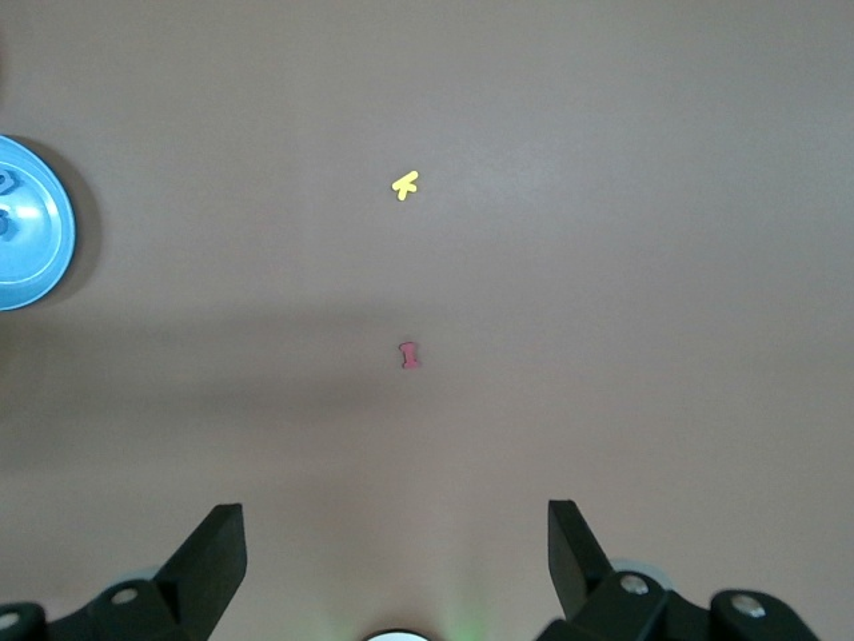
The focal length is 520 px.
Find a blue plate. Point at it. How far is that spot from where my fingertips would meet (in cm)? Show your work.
Where the fingertips would meet: pixel (395, 510), depth ≈ 16.4 cm
Blue plate: pixel (36, 217), depth ≈ 59.1 cm
Forward = object depth - fingertip depth = 59.1 - 16.4 = 42.7 cm
Right of the fingertips ≈ -44.4 cm
Down from the fingertips ≈ -18.2 cm
Distance = sqrt(forward^2 + right^2 + down^2) = sqrt(42.7^2 + (-44.4)^2 + (-18.2)^2) = 64.2 cm
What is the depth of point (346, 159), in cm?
59.8
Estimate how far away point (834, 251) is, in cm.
63.9
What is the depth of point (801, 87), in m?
0.60
